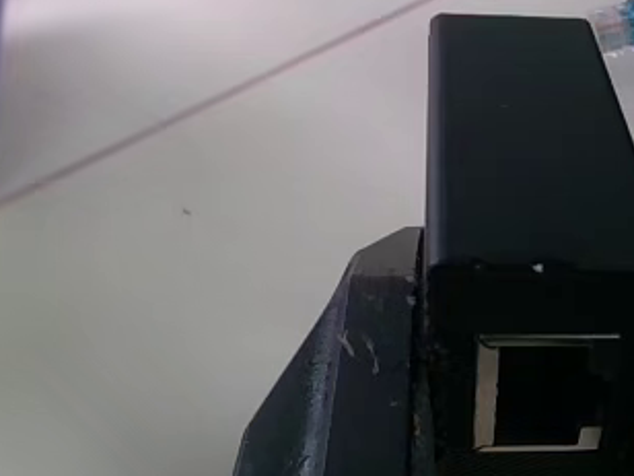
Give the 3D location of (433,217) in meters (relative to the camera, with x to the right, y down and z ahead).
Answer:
(0.010, -0.002, 0.069)

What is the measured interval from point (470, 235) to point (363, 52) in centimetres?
21.4

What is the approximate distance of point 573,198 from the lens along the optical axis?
6.8cm

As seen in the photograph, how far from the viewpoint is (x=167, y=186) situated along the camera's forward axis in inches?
8.70

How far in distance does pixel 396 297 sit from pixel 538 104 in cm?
2.5

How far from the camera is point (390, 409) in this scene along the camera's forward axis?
0.205ft

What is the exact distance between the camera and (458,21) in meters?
0.094

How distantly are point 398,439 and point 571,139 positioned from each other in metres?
0.033

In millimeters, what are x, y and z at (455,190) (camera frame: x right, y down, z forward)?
(12, -4, 71)

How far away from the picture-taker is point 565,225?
65 mm

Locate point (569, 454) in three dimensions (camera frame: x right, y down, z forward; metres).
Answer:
(0.022, 0.019, 0.070)

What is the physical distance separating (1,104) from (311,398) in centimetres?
21.6

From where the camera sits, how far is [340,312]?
0.074 meters

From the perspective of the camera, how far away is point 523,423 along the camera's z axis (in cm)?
6.9

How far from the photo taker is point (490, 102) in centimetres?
8.0

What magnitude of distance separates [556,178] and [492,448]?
2.5 cm

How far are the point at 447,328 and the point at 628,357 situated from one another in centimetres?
1.5

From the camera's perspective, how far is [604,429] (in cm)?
6.8
